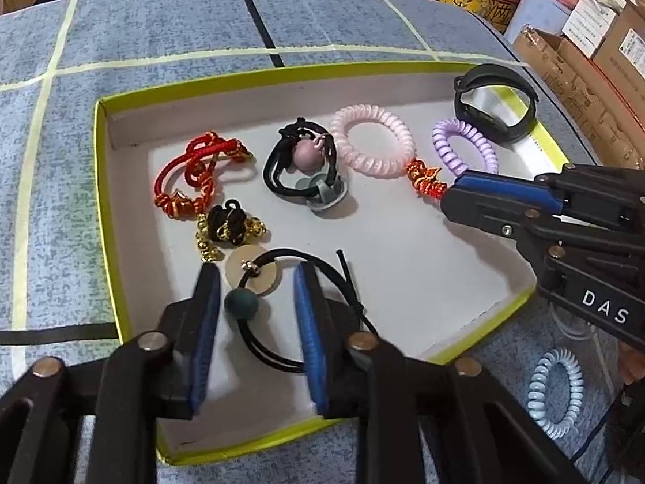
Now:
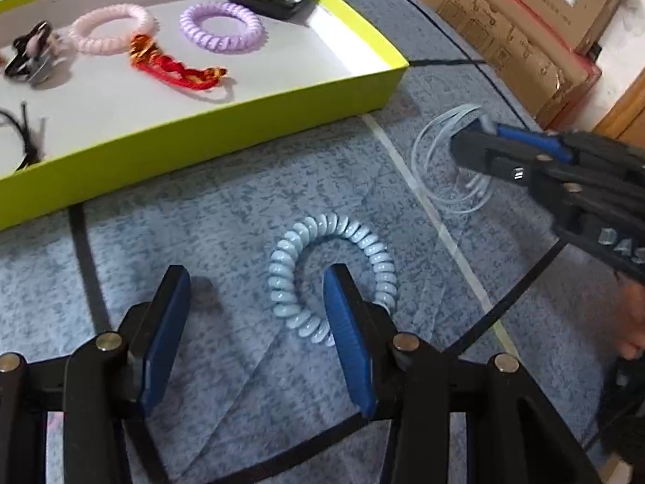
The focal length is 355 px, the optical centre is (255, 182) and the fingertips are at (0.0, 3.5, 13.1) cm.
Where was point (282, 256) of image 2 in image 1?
[538, 386]
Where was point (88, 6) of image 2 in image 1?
[336, 101]
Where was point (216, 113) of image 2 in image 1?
[529, 289]
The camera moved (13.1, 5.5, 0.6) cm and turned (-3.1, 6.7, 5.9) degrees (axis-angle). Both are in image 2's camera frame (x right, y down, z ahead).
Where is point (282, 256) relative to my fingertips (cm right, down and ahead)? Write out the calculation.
Match in image 1: (538, 386)
Lens distortion: too large to triangulate
Depth: about 12.9 cm
Right of the camera = (x - centre x) * depth / focal length = (282 - 255) * 12.9 / 355 = 1.0 cm
Down from the camera = (y - centre y) * depth / focal length = (256 - 182) * 12.9 / 355 = 2.7 cm
From the fingertips = (right, down, depth) - fingertips = (1.0, 2.7, 12.9) - (0.0, 3.5, 13.1) = (1.0, -0.8, -0.2) cm
Is that point where the fingertips would close? yes
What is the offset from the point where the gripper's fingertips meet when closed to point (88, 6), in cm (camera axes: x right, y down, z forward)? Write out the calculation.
Match in image 1: (336, 101)
Lens distortion: too large to triangulate
Depth: about 19.7 cm
Right of the camera: about -11.1 cm
Down from the camera: about -11.7 cm
From the fingertips = (right, down, depth) - fingertips = (-11.1, -11.7, 19.7) - (0.0, 3.5, 13.1) = (-11.1, -15.2, 6.6) cm
Is that point where the fingertips would close? no
